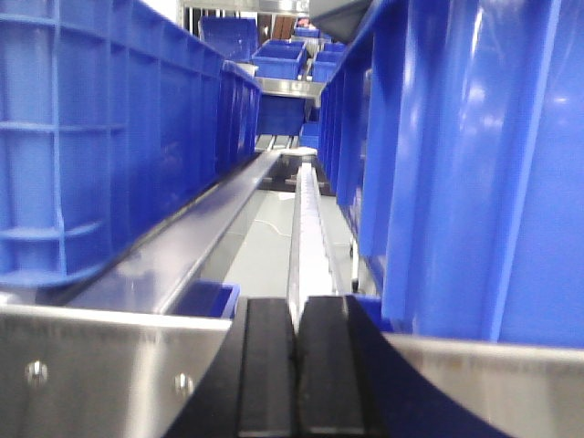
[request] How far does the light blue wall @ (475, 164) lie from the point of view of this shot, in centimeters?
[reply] Depth: 18.2 centimeters.
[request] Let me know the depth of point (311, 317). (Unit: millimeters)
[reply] Looks like 101 millimeters.
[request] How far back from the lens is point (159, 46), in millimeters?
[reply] 332 millimeters from the camera.
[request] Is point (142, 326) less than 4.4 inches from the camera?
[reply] no
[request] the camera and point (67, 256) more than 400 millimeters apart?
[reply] no
